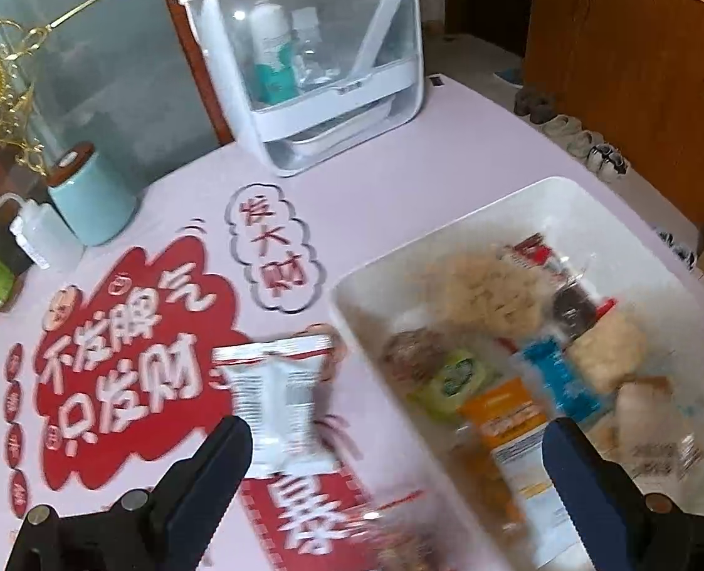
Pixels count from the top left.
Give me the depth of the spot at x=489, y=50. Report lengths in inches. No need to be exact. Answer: 93 inches
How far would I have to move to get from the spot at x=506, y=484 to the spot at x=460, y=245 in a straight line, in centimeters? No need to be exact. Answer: 19 centimeters
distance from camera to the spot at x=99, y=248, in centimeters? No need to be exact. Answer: 50 centimeters
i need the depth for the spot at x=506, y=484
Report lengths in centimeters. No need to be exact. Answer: 20 centimeters
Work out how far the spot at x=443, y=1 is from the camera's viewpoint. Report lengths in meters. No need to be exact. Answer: 2.47 meters
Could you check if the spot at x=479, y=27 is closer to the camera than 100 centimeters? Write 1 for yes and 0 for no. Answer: 0
